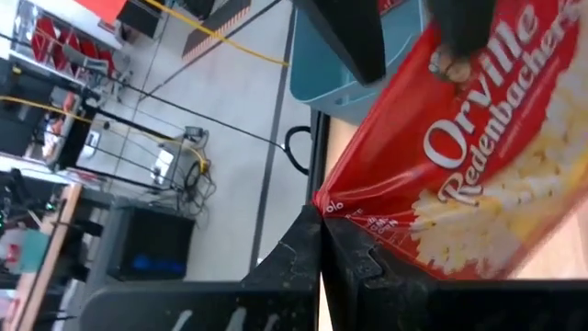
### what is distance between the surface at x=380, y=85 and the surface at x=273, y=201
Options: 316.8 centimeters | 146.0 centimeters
146.0 centimeters

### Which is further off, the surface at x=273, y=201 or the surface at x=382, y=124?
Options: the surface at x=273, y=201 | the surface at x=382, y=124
the surface at x=273, y=201

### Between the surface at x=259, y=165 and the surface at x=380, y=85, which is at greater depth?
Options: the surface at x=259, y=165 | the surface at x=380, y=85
the surface at x=259, y=165

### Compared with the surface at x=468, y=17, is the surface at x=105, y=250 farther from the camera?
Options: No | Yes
Yes

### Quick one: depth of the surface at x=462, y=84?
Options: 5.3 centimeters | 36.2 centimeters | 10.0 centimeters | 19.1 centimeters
10.0 centimeters

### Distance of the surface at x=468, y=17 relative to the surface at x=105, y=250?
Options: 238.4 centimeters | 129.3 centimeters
238.4 centimeters

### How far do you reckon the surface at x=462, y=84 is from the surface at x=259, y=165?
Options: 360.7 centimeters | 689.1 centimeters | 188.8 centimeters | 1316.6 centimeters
188.8 centimeters

